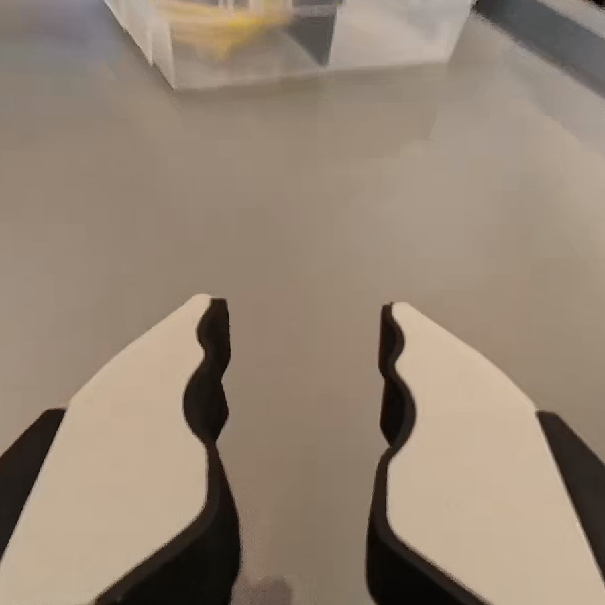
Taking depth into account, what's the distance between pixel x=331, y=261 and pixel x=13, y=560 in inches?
10.3 inches.
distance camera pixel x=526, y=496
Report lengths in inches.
2.9 inches.
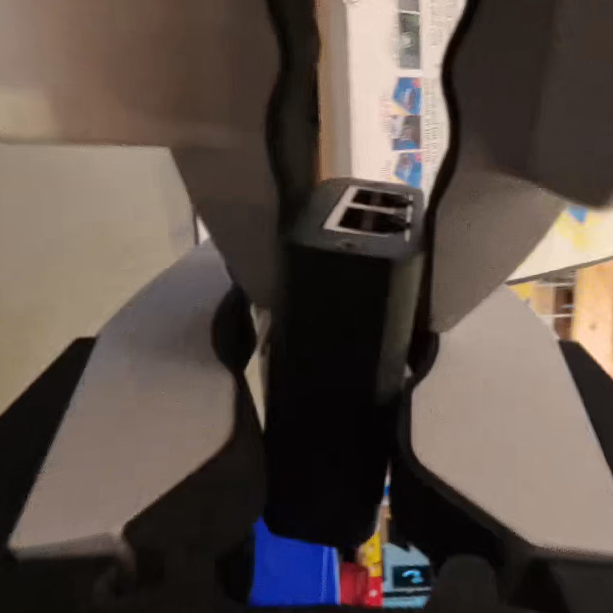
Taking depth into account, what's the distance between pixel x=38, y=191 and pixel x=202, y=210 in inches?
6.3 inches.
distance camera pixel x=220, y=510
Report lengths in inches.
2.8 inches.
